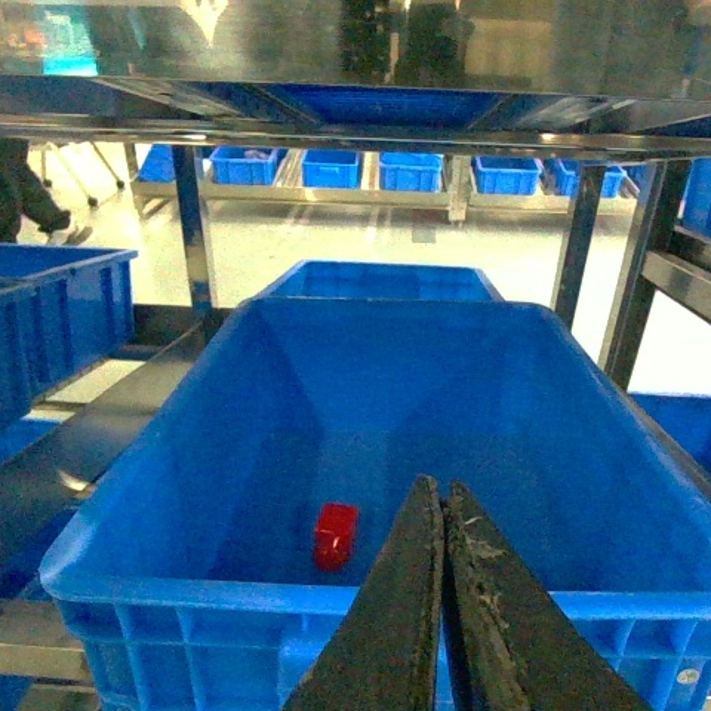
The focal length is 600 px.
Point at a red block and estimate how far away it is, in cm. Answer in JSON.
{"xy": [334, 535], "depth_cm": 47.5}
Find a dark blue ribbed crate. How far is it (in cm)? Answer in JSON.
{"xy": [190, 591], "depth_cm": 25.0}
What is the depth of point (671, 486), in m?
0.334
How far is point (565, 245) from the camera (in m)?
1.009
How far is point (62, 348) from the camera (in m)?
0.873
